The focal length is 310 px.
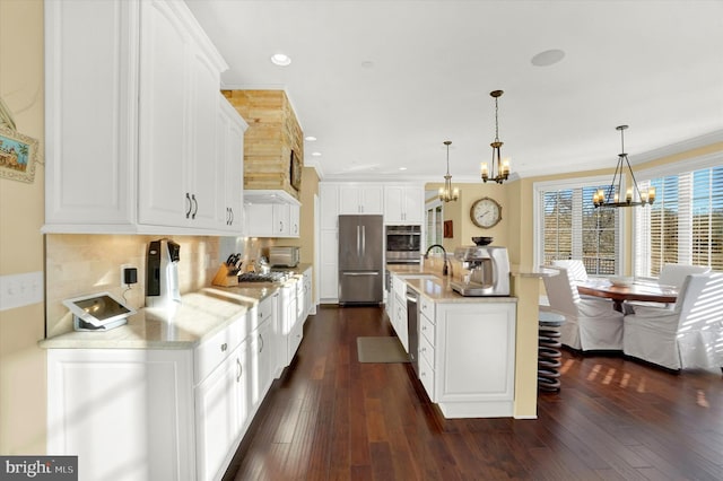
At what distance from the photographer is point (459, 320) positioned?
7.52ft

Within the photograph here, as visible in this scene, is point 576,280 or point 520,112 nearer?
point 520,112

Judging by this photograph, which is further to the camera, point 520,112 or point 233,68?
point 520,112

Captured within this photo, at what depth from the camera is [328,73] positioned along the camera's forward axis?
102 inches

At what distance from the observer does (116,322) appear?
4.81ft

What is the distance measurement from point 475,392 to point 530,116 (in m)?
3.01

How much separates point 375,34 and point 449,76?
0.86 meters

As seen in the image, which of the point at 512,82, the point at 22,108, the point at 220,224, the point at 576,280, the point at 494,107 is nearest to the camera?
the point at 22,108

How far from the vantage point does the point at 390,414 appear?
2316mm

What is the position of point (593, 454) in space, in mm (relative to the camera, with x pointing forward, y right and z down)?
(1913, 1441, 1328)

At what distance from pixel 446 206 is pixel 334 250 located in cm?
307

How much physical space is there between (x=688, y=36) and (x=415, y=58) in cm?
182

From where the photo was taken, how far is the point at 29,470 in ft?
3.88

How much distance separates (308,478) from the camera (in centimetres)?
170

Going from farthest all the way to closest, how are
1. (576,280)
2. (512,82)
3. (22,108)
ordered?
(576,280) → (512,82) → (22,108)

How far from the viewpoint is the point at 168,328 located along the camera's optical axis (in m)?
1.48

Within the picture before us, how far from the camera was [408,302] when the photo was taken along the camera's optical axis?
3.11m

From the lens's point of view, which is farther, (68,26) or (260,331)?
(260,331)

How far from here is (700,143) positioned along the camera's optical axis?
4.08 metres

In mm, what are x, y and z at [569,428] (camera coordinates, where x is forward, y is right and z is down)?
(2172, 1468, 1325)

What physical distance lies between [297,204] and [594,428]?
3470 millimetres

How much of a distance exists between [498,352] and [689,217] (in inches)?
166

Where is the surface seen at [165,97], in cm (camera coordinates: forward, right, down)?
(148, -94, -68)
